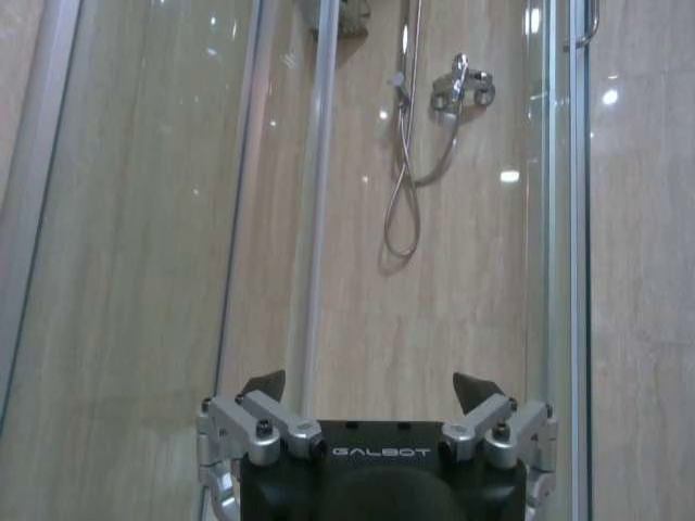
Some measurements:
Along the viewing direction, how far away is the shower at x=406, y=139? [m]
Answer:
~1.270 m
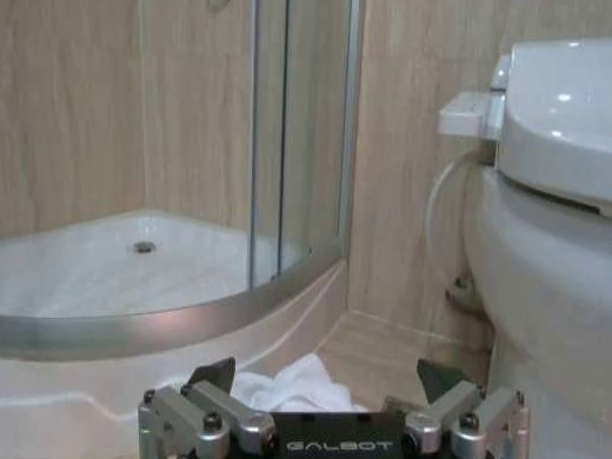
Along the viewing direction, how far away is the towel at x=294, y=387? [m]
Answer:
~0.547 m
